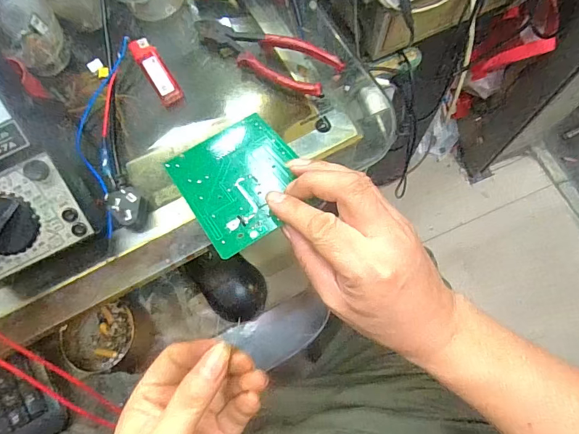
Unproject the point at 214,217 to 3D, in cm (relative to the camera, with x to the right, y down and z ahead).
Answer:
(-5.4, 0.0, 28.9)

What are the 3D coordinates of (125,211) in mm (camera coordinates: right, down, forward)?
(-140, -4, 338)

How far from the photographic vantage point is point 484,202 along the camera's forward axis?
125.7cm

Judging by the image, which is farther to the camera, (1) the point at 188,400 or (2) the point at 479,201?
(2) the point at 479,201

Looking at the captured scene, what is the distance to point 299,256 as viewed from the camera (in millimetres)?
279

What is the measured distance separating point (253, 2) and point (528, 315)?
3.880ft

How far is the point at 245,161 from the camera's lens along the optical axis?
319mm

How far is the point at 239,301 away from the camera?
1.405 feet

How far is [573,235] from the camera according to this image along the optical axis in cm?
121.5

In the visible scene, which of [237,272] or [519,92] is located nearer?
[237,272]

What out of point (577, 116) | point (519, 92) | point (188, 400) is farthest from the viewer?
point (577, 116)

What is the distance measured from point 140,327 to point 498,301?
1.100 meters

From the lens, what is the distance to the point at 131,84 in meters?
0.429

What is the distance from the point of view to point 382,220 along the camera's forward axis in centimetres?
24.8

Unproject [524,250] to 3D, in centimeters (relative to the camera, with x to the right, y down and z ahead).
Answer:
(72.2, 10.3, 121.7)

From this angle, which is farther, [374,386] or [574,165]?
[574,165]

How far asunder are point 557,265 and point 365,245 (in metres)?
1.227

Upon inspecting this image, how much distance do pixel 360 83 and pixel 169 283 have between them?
38.7cm

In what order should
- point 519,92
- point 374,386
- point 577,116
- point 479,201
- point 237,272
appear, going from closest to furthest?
point 237,272 → point 374,386 → point 519,92 → point 479,201 → point 577,116

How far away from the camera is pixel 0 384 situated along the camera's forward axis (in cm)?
41.0

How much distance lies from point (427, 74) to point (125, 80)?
0.450 m

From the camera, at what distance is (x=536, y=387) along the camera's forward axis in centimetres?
27.7

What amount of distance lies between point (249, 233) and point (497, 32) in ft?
2.189
